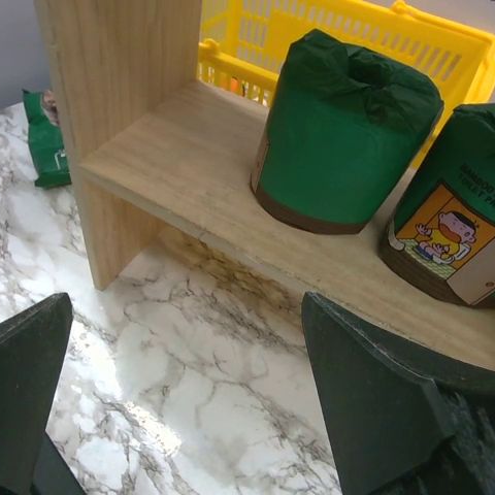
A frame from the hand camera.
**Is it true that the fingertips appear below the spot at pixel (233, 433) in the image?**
No.

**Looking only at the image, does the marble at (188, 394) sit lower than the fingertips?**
Yes.

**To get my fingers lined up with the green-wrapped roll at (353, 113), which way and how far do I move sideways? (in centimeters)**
Around 10.1 cm to the right.

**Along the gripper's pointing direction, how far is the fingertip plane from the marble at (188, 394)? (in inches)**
3.5 in ahead.

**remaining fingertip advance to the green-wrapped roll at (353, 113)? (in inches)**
5.6 in or so.

